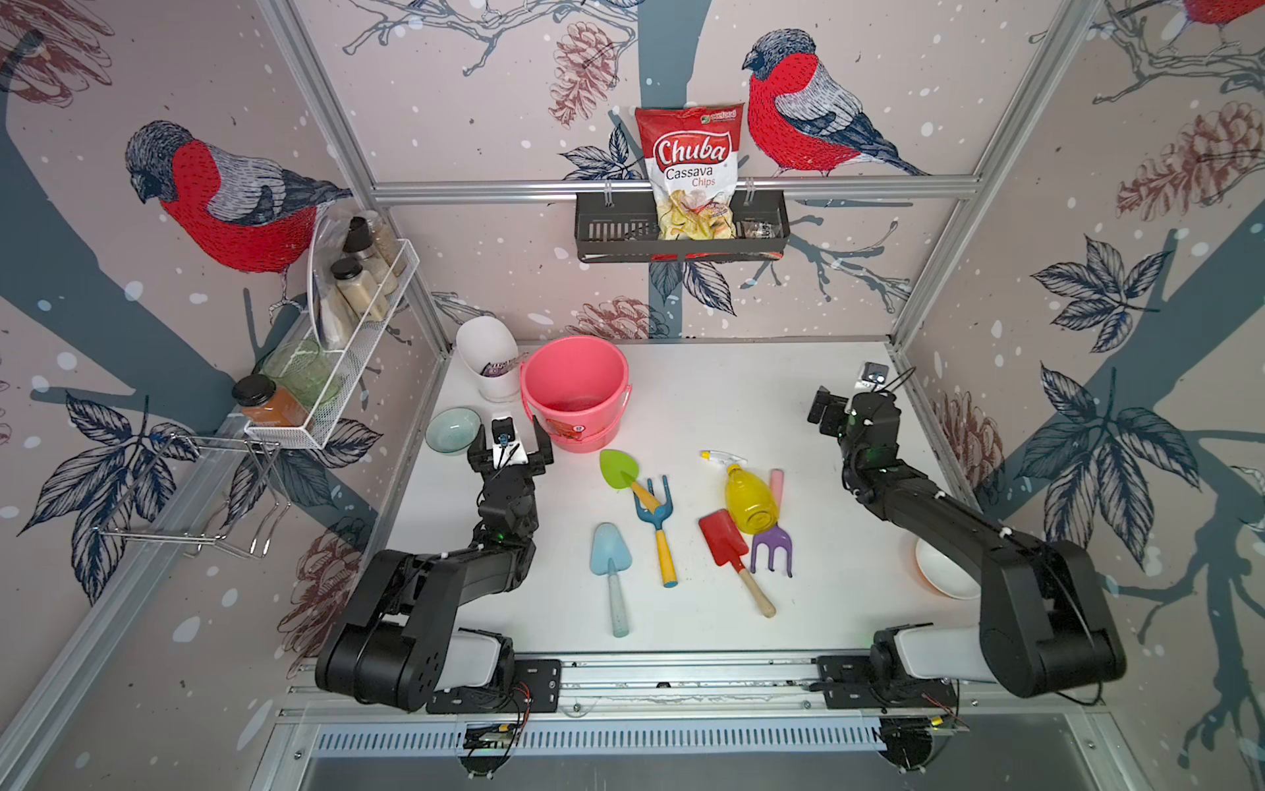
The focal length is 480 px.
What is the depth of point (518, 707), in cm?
72.5
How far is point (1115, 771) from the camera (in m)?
0.68
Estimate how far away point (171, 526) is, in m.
0.54
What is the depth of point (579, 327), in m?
1.25
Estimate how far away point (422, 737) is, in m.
0.71
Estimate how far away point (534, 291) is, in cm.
117.5
